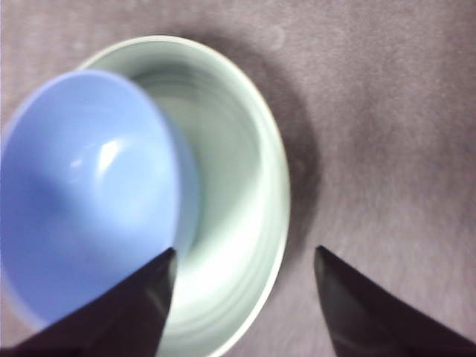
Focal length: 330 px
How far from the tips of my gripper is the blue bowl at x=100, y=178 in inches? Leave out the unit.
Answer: 6.4
